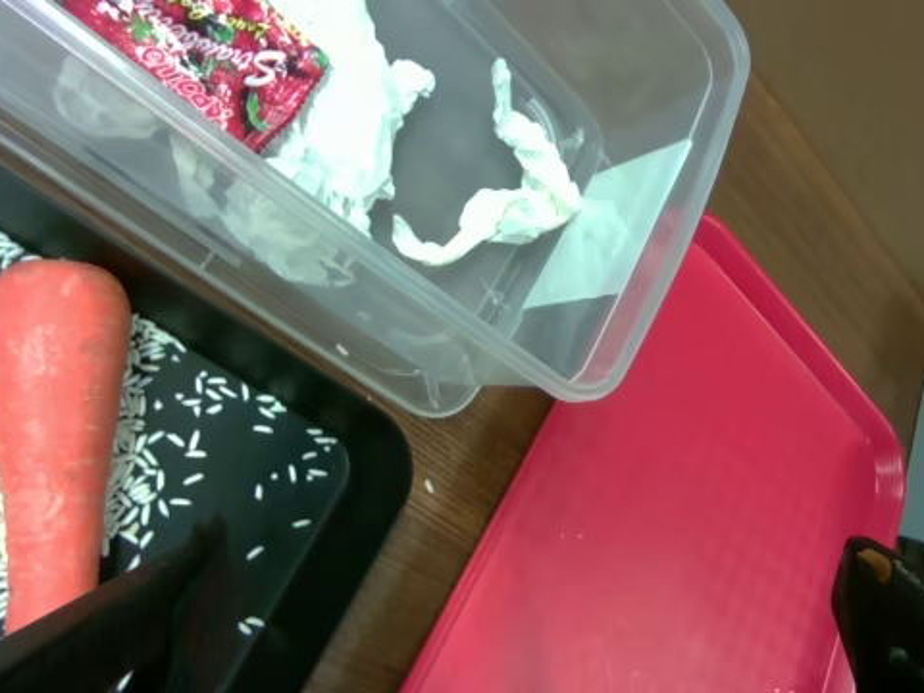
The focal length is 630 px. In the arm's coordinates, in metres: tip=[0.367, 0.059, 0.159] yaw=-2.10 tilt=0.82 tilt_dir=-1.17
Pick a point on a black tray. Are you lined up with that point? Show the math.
Black tray: at (337, 524)
Where the gripper would land, going straight down: (286, 499)
Offset right in the picture ≈ 0.019 m
Offset up in the picture ≈ -0.010 m
Picture right, in the arm's axes = (cos(yaw), sin(yaw)) = (cos(-2.10), sin(-2.10)) = (-0.505, -0.863)
Picture up, in the arm's axes = (-sin(yaw), cos(yaw)) = (0.863, -0.505)
Move = offset right × picture right + offset up × picture up = 0.019 × (-0.505, -0.863) + (-0.010) × (0.863, -0.505) = (-0.018, -0.011) m
Goal = tip + move = (0.367, 0.059) + (-0.018, -0.011) = (0.349, 0.048) m
Length of the move = √((-0.018)² + (-0.011)²) = 0.021 m
Lined up (within 0.02 m)? 0.021 ≥ 0.02, so no
